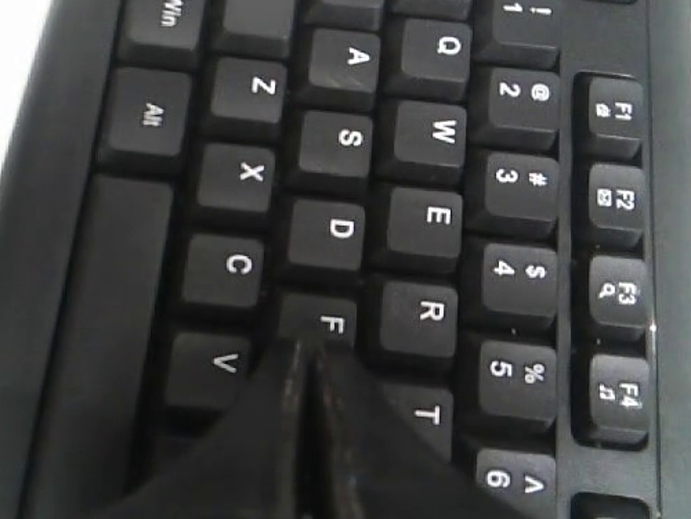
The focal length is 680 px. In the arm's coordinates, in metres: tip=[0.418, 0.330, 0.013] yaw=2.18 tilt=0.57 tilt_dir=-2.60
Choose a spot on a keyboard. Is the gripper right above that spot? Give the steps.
Keyboard: at (406, 147)
Where the gripper would land: (306, 422)
Offset right in the picture ~ 0.020 m
Offset up in the picture ~ 0.055 m
Picture right, in the arm's axes = (cos(yaw), sin(yaw)) = (cos(2.18), sin(2.18)) = (-0.572, 0.820)
Picture up, in the arm's axes = (-sin(yaw), cos(yaw)) = (-0.820, -0.572)
Move = offset right * picture right + offset up * picture up = 0.020 * (-0.572, 0.820) + 0.055 * (-0.820, -0.572) = (-0.057, -0.015) m
Target = tip + move = (0.418, 0.330) + (-0.057, -0.015) = (0.361, 0.315) m
Distance to move = sqrt((-0.057)**2 + (-0.015)**2) = 0.059 m
Lined up (within 0.02 m)? 0.059 >= 0.02, so no
